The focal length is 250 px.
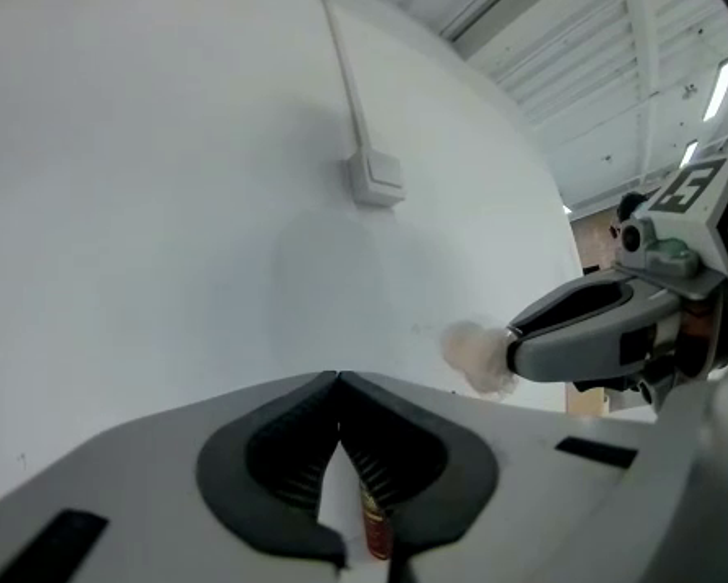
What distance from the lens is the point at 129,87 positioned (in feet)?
0.559

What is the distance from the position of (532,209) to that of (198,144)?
119.7 cm

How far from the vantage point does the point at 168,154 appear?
21.1cm

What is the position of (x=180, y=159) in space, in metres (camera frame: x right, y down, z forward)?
(-0.220, -0.155, 0.220)

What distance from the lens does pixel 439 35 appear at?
35.37 inches

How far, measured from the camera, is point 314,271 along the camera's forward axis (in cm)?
31.5

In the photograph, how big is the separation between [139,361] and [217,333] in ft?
0.283

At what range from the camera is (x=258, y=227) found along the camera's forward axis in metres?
0.276

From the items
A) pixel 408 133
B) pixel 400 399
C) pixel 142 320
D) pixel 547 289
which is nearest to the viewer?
pixel 400 399

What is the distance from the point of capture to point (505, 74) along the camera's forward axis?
1.133 m

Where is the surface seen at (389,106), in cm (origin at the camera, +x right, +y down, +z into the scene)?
(6.9, -41.9, 47.1)

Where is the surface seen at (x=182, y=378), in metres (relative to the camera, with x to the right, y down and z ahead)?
(-0.181, 0.095, 0.210)

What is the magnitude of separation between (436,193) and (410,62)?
52.0 centimetres

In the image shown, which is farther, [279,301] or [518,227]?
[518,227]

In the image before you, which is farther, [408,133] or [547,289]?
[547,289]

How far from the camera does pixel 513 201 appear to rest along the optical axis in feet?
2.632

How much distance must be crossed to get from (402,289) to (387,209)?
14.0 cm

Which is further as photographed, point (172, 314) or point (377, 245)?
point (377, 245)

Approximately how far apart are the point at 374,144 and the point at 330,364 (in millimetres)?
394

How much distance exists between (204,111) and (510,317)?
0.792 meters

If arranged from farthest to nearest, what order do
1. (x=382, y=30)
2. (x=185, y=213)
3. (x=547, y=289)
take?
(x=547, y=289) > (x=382, y=30) > (x=185, y=213)

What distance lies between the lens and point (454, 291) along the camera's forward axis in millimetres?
492

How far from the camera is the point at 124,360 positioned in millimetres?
177
